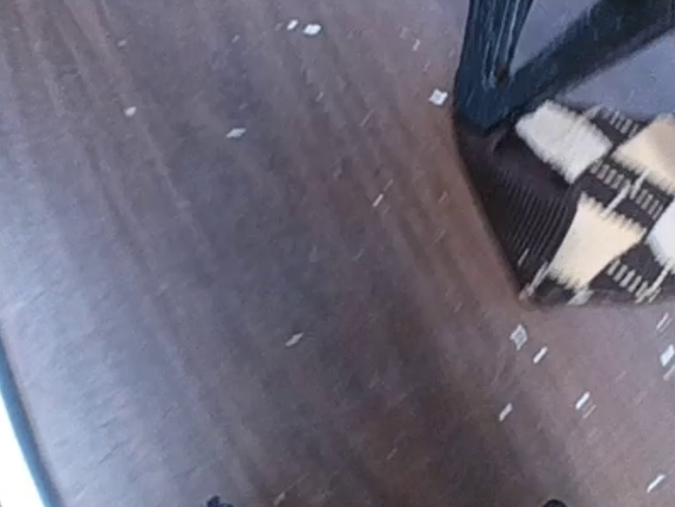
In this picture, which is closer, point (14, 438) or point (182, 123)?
point (14, 438)

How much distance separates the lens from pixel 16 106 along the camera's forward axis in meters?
0.16

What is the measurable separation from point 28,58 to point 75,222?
2.50 inches

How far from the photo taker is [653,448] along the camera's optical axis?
0.530 ft

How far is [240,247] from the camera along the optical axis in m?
0.16

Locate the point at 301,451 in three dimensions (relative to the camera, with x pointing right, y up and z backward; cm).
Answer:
(-1.0, -5.1, -14.2)

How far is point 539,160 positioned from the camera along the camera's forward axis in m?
0.19

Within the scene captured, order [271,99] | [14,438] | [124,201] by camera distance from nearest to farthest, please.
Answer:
[14,438] → [124,201] → [271,99]

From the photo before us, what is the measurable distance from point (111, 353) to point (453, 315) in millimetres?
95

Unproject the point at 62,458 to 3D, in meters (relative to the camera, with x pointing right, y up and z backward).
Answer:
(-0.070, -0.052, -0.129)

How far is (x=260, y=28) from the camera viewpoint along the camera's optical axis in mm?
188

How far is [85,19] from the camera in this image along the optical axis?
17.5 cm

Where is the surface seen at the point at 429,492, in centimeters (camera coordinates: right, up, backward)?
(2.4, -6.4, -14.5)

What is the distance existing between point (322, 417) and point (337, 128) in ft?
0.29

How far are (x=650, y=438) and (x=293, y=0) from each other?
0.20m

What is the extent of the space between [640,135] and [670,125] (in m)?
0.02

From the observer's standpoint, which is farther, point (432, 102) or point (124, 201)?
point (432, 102)

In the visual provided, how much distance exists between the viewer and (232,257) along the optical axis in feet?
0.52

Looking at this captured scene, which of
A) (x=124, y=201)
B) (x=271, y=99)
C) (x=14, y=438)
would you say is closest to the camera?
(x=14, y=438)

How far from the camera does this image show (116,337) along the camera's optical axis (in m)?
0.14

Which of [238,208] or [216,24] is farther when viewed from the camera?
[216,24]

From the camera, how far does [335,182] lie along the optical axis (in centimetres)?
17.2
